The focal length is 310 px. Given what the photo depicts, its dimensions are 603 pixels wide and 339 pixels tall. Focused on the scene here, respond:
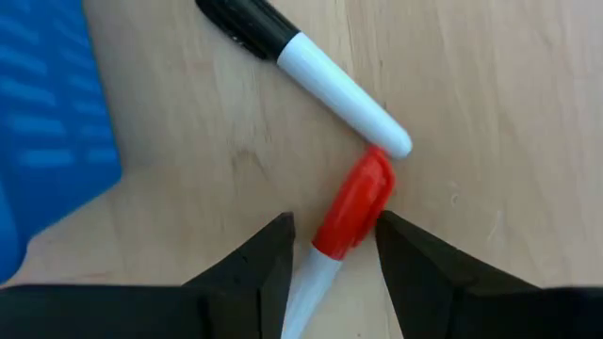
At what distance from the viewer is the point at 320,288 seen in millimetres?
104

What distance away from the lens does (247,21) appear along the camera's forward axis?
0.288ft

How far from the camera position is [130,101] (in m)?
0.097

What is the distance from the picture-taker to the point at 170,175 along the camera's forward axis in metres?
0.100

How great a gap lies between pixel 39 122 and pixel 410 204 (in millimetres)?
102

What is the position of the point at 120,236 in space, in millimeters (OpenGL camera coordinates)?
(-61, -22, -103)

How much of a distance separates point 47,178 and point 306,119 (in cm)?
6.7

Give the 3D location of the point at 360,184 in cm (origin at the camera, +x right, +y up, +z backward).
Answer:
(1.8, -0.4, -9.6)

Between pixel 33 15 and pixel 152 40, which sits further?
pixel 152 40

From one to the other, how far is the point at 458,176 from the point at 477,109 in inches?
0.87

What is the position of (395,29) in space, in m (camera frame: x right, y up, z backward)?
(0.029, 0.043, -0.094)

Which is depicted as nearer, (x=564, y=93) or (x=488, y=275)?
(x=488, y=275)

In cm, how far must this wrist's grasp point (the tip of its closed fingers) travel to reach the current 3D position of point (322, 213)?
0.9

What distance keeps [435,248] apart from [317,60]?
60 millimetres

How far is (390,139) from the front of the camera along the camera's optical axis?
0.308 feet

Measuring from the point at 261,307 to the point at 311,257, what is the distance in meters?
0.044

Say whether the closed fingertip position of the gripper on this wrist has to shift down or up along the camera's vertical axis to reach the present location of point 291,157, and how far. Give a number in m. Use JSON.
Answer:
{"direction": "up", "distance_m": 0.023}

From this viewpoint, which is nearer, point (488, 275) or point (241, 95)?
point (488, 275)

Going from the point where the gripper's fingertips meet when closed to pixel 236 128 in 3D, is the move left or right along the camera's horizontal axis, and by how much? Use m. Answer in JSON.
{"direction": "left", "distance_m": 0.032}

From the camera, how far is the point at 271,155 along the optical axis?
100mm

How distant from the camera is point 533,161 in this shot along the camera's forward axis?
0.099m

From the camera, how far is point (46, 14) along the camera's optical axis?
7.5cm

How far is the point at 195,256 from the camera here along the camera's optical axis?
4.08 inches

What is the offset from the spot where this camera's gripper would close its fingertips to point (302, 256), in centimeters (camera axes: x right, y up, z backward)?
(-1.0, -1.1, 0.5)
